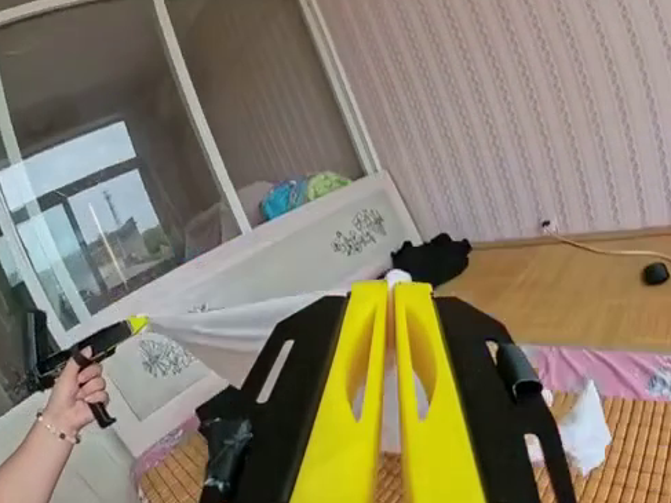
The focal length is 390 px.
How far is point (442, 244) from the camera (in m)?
2.03
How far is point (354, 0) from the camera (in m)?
1.75
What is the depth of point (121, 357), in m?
1.14
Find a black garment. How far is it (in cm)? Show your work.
Position in the image: (441, 257)
Edges: (398, 269), (469, 252)
Size in pixels = √((469 - 398)² + (269 - 252)²) = 73 px
Physical size ≈ 34.7 cm
Depth = focal length · physical size / size in pixels = 390 · 34.7 / 73 = 185.4 cm
